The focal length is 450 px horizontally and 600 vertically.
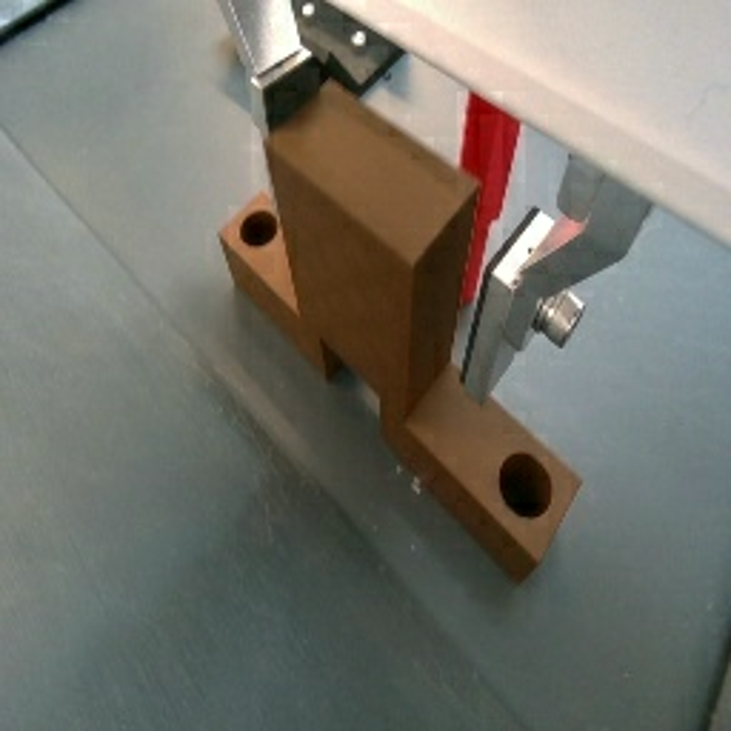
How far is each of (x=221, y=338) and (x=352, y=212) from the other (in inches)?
5.15

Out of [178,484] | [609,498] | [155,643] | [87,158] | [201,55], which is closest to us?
[155,643]

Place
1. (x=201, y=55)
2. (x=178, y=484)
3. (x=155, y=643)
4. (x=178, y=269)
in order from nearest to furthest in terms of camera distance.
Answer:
(x=155, y=643) < (x=178, y=484) < (x=178, y=269) < (x=201, y=55)

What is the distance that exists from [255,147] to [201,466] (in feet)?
0.603

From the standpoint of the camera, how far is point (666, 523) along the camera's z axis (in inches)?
7.22

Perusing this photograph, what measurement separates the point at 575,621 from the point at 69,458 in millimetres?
202

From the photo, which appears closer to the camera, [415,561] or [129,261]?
[415,561]

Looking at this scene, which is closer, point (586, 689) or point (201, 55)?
point (586, 689)

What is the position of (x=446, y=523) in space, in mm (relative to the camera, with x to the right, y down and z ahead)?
(38, 50, 188)

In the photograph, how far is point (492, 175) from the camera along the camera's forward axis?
17.5 centimetres

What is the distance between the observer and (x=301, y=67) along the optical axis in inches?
5.43

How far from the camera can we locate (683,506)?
18.6cm

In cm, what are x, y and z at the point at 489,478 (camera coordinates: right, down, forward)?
(4.9, 3.1, 16.4)

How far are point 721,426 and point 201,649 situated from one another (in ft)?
0.744

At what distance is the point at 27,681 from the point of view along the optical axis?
0.136 metres

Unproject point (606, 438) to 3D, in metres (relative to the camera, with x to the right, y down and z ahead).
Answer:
(0.112, 0.025, 0.199)

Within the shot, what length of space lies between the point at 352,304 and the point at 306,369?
0.076 metres

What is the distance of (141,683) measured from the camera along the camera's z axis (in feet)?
0.450

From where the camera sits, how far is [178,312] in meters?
0.240

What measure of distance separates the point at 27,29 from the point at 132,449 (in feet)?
1.163

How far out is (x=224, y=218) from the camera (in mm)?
267

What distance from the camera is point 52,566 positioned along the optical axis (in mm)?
153

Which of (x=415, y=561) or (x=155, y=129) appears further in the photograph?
(x=155, y=129)
